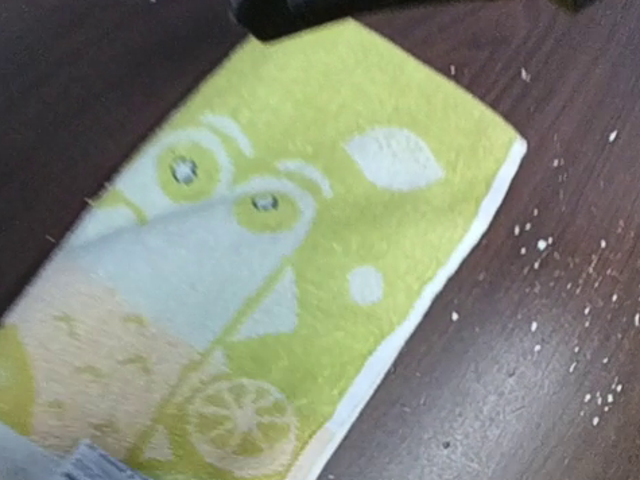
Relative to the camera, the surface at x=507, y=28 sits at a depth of 240 mm.
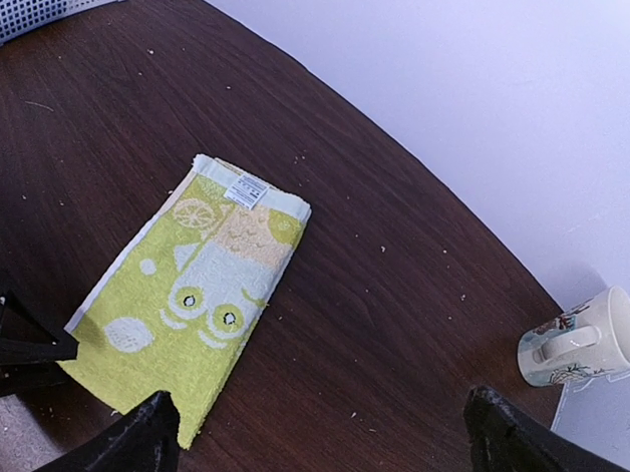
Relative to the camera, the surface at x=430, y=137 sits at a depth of 419 mm.
